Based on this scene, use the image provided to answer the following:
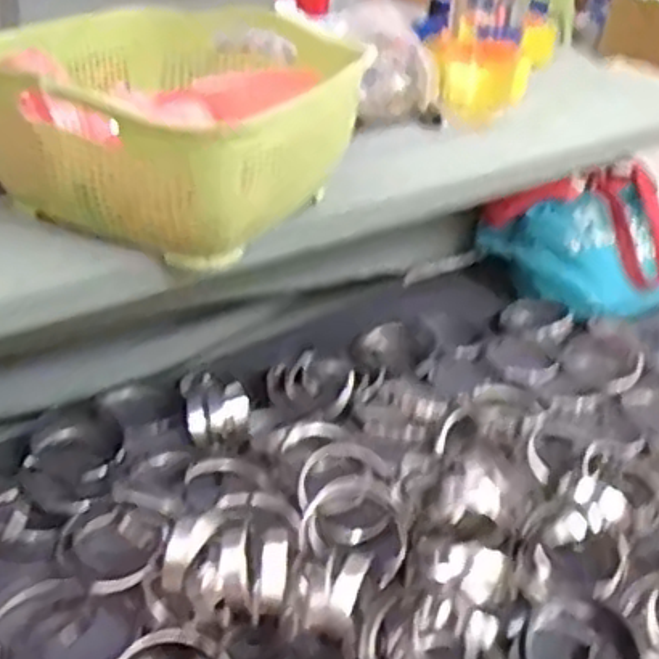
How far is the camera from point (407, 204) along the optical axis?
0.765 metres

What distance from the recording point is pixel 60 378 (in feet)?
2.677

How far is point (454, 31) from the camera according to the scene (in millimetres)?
935

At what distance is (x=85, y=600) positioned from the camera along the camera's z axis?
606mm

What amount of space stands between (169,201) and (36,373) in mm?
291

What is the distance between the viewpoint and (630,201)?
3.452 feet

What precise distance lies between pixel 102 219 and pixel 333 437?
24.3cm

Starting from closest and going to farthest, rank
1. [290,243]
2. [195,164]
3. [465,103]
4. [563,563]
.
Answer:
[195,164] → [563,563] → [290,243] → [465,103]

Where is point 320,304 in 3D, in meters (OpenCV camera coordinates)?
(-0.010, -0.027, 1.050)

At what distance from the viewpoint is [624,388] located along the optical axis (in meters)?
0.861

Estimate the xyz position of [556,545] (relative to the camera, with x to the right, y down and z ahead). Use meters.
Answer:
(0.149, 0.142, 0.627)

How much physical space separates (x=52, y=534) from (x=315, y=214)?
29.7 centimetres

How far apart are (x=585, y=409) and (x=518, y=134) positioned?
26.3 cm

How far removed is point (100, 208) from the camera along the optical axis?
1.933 feet

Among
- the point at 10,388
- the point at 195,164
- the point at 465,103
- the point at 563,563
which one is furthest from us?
the point at 465,103

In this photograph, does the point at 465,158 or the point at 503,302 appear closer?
the point at 465,158

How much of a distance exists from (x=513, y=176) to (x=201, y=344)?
33.6cm

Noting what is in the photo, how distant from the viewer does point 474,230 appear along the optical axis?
3.559ft

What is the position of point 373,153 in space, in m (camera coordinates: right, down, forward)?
(0.038, -0.151, 0.828)

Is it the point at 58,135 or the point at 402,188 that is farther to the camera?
the point at 402,188

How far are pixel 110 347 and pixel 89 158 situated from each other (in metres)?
0.298

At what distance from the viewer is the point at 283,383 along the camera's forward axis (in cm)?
84.1

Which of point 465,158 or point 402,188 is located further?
point 465,158
